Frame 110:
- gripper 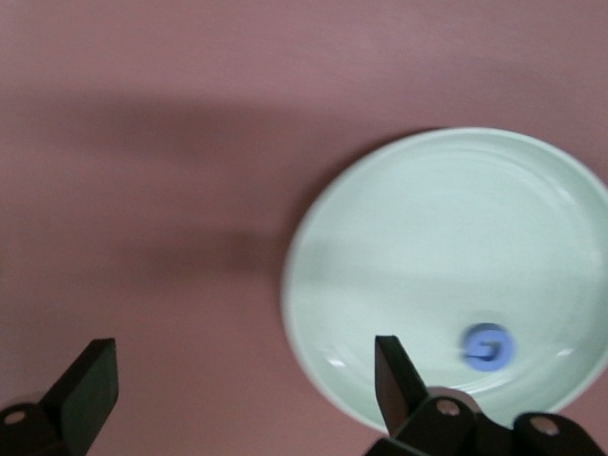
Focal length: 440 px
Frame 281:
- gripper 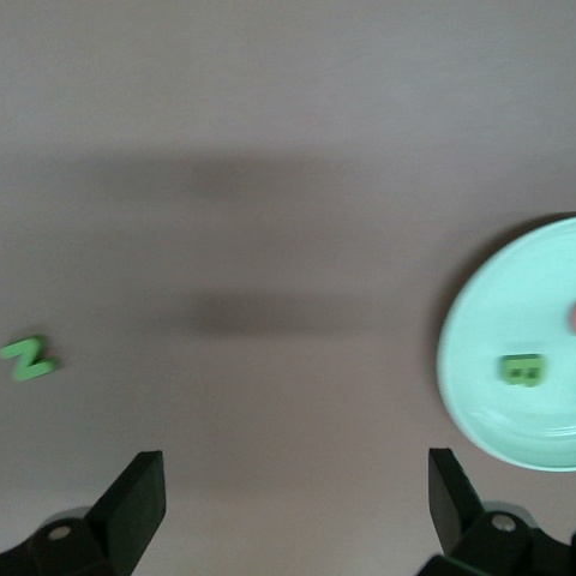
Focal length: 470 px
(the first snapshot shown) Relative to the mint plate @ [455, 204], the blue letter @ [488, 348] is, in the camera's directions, 3 centimetres right, 9 centimetres down and 1 centimetre forward.
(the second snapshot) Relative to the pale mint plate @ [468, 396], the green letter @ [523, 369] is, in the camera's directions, 4 centimetres right, 2 centimetres up and 0 centimetres back.
